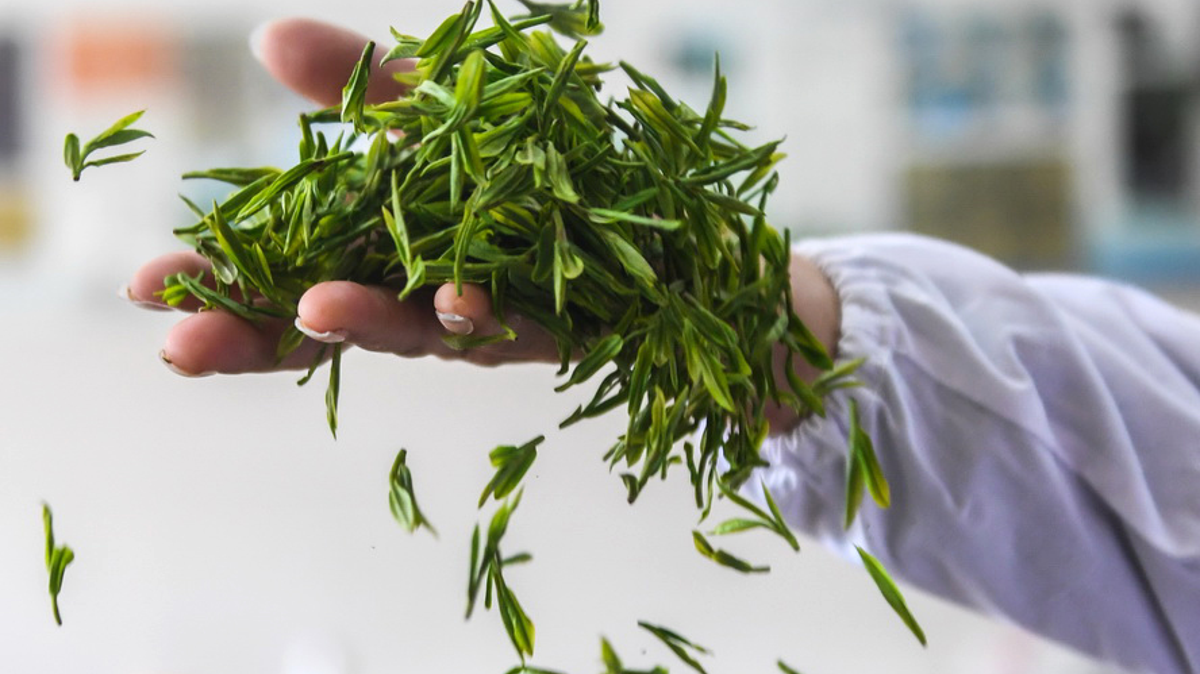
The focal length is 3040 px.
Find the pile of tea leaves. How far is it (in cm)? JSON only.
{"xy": [541, 227], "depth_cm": 86.8}
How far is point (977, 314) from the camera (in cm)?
104.6
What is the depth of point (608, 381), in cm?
88.1
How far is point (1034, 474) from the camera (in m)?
1.056
